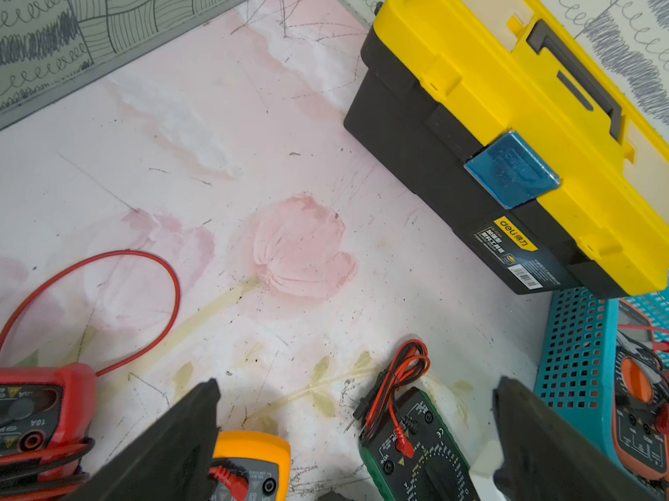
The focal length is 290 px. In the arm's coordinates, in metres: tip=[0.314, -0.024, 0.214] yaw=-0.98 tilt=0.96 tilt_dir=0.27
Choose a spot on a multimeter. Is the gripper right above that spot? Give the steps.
Multimeter: pixel (255, 456)
Spot straight below the gripper: (268, 382)
Gap right in the image ≈ -0.010 m
Gap up in the image ≈ -0.042 m
Image right, in the arm's axes = (cos(yaw), sin(yaw)) = (cos(-0.98), sin(-0.98)) = (0.557, -0.830)
Image up, in the arm's axes = (-sin(yaw), cos(yaw)) = (0.830, 0.557)
Move = gap right · image right + gap up · image up = -0.010 · (0.557, -0.830) + (-0.042) · (0.830, 0.557) = (-0.040, -0.015) m
Goal = tip + move = (0.314, -0.024) + (-0.040, -0.015) = (0.274, -0.039) m
Distance to move = √((-0.040)² + (-0.015)²) = 0.043 m
Lined up (within 0.02 m)? 0.043 ≥ 0.02, so no
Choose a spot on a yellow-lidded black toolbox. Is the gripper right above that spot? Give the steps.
Yellow-lidded black toolbox: pixel (487, 111)
Spot straight below the gripper: (268, 382)
Gap right in the image ≈ 0.134 m
Gap up in the image ≈ 0.196 m
Image right, in the arm's axes = (cos(yaw), sin(yaw)) = (cos(-0.98), sin(-0.98)) = (0.557, -0.830)
Image up, in the arm's axes = (-sin(yaw), cos(yaw)) = (0.830, 0.557)
Move = gap right · image right + gap up · image up = 0.134 · (0.557, -0.830) + 0.196 · (0.830, 0.557) = (0.237, -0.002) m
Goal = tip + move = (0.314, -0.024) + (0.237, -0.002) = (0.551, -0.026) m
Distance to move = √(0.237² + (-0.002)²) = 0.237 m
Lined up (within 0.02 m)? 0.237 ≥ 0.02, so no
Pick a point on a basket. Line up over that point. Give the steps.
Basket: pixel (574, 382)
Spot straight below the gripper: (268, 382)
Gap right in the image ≈ 0.313 m
Gap up in the image ≈ -0.003 m
Image right, in the arm's axes = (cos(yaw), sin(yaw)) = (cos(-0.98), sin(-0.98)) = (0.557, -0.830)
Image up, in the arm's axes = (-sin(yaw), cos(yaw)) = (0.830, 0.557)
Move = gap right · image right + gap up · image up = 0.313 · (0.557, -0.830) + (-0.003) · (0.830, 0.557) = (0.172, -0.261) m
Goal = tip + move = (0.314, -0.024) + (0.172, -0.261) = (0.486, -0.285) m
Distance to move = √(0.172² + (-0.261)²) = 0.313 m
Already lined up (within 0.02 m)? 0.313 ≥ 0.02, so no
